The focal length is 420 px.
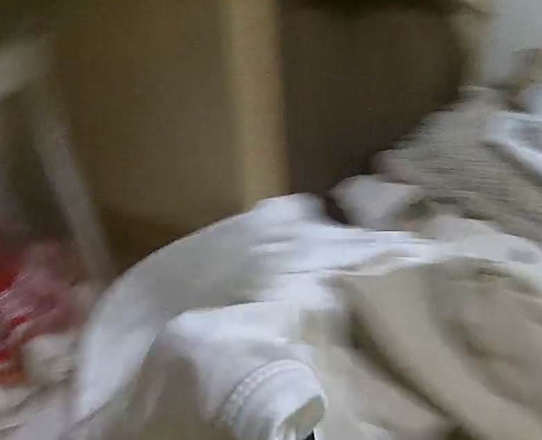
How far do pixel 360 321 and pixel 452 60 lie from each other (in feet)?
1.70

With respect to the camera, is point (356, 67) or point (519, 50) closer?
point (356, 67)

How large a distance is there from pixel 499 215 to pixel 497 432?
13.07 inches

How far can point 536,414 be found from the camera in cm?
19.6

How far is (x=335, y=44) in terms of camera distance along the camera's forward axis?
12.38 inches

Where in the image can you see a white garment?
[207, 342]

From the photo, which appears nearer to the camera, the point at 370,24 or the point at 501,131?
the point at 370,24

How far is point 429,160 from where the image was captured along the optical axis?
1.663 ft

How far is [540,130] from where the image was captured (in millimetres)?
480

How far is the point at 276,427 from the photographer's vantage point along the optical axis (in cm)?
8.8

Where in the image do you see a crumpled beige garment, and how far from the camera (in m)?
(470, 342), 0.233 m

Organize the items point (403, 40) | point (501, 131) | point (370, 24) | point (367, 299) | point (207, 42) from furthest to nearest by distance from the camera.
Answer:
point (501, 131)
point (403, 40)
point (370, 24)
point (367, 299)
point (207, 42)

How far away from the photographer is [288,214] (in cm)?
25.9

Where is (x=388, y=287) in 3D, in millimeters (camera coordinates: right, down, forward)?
(76, 42, 267)

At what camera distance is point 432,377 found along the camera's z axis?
8.67 inches

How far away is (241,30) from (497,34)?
1.02m

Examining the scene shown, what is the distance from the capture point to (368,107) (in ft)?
1.34

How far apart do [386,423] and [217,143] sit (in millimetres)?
181

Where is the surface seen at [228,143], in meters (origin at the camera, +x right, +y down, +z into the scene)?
(-0.022, -0.041, 0.224)
